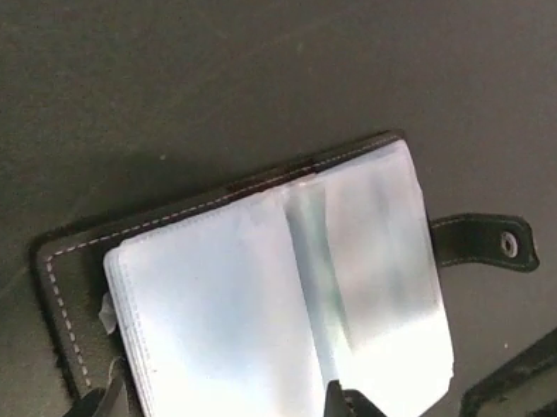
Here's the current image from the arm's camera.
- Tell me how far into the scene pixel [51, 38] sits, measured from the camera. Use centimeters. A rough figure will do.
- 13 centimeters.
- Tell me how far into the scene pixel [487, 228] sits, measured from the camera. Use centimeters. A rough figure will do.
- 21 centimeters.
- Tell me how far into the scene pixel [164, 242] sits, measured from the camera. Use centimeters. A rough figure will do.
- 14 centimeters.
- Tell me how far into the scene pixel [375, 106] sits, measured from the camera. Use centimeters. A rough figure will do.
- 22 centimeters.
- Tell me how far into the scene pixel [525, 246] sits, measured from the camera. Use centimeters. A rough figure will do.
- 20 centimeters.
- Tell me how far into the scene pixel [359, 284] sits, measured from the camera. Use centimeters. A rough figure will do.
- 19 centimeters.
